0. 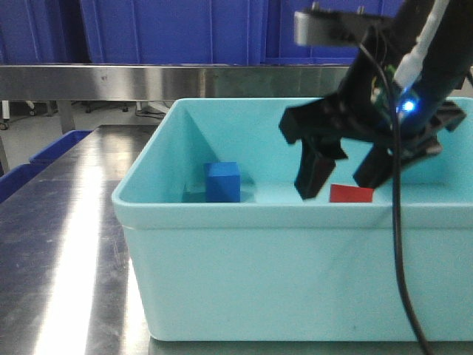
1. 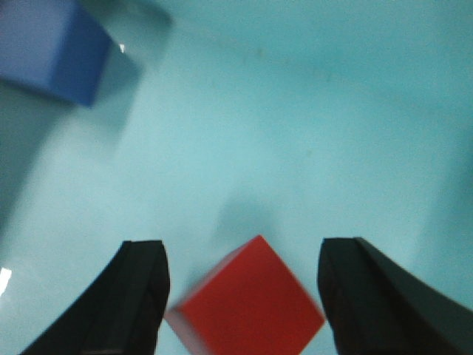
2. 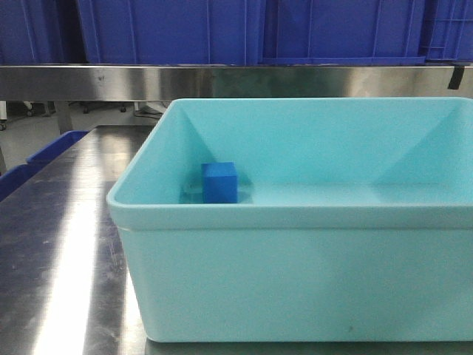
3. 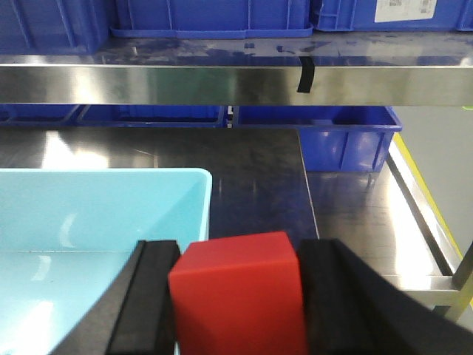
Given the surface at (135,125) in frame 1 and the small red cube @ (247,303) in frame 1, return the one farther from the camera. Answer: the surface at (135,125) in frame 1
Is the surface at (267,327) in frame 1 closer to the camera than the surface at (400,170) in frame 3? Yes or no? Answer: yes
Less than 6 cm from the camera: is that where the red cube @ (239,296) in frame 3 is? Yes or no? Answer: no
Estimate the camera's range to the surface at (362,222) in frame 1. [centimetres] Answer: 18.5 cm
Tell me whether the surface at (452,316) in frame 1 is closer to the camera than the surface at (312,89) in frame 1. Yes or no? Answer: yes
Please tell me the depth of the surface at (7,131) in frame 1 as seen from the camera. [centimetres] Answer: 19.0 cm
